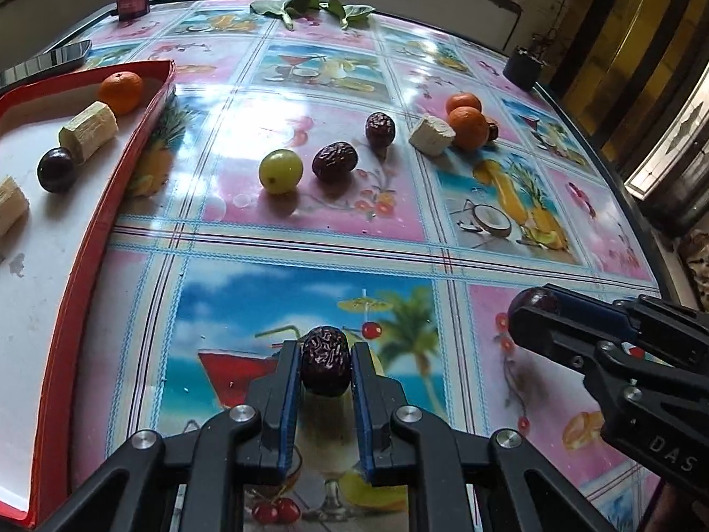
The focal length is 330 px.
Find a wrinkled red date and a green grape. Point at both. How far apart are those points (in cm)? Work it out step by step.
Wrinkled red date: pixel (325, 367), depth ~ 11.1 cm
Green grape: pixel (280, 171), depth ~ 16.4 cm
Gap across the image ~ 8.7 cm
Depth gap = 16.4 - 11.1 = 5.3 cm
Distance = sqrt(gap across the image**2 + depth gap**2) = sqrt(8.7**2 + 5.3**2) = 10.2 cm
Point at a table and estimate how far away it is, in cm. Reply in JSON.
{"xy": [570, 183], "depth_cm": 26.5}
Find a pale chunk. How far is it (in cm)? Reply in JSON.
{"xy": [432, 135], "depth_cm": 21.4}
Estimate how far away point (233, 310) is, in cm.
14.0
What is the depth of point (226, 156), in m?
0.189
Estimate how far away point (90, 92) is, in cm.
19.6
